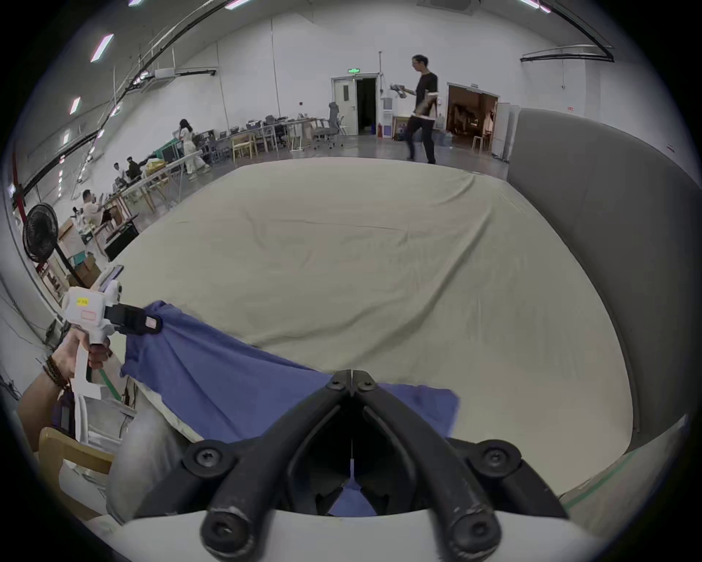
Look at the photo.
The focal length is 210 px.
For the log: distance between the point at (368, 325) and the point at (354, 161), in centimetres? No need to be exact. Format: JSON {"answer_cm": 110}
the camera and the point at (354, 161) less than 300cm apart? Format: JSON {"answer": true}
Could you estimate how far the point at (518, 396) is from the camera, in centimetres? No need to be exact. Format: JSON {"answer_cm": 22}
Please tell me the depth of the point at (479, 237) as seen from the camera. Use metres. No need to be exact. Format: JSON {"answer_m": 0.51}
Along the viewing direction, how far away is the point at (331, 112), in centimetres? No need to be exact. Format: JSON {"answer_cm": 361}
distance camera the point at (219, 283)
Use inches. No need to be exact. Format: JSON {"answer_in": 17}
